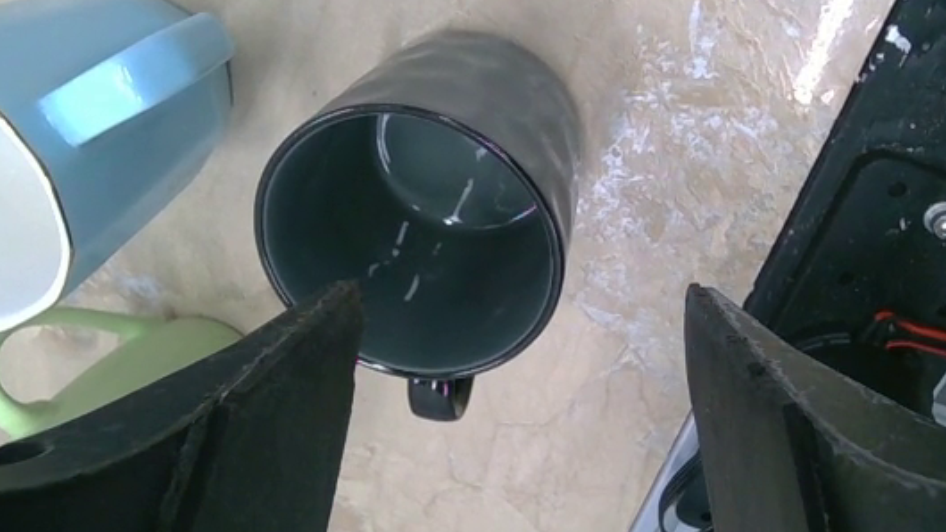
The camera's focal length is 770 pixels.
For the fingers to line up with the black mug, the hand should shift 5 cm left.
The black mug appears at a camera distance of 30 cm.
